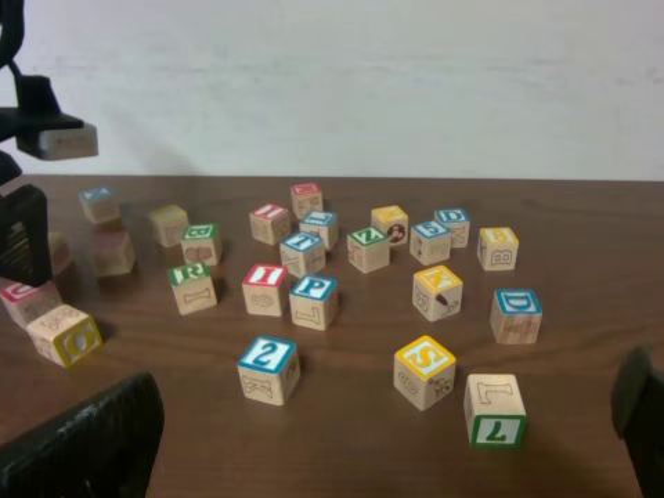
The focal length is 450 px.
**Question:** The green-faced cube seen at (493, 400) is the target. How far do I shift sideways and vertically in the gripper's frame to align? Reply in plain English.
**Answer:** It's 63 millimeters right and 117 millimeters down in the gripper's frame.

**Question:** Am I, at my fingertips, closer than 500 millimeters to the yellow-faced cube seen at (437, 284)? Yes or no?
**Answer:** yes

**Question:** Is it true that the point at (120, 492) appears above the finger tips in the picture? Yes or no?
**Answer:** No.

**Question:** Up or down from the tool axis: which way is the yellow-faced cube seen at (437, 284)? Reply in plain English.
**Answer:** Move down.

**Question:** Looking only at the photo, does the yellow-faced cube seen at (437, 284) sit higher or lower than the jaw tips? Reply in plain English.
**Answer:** The yellow-faced cube seen at (437, 284) is higher in the photo.

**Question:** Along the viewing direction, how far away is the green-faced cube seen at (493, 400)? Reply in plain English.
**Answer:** Estimated at 258 millimeters.

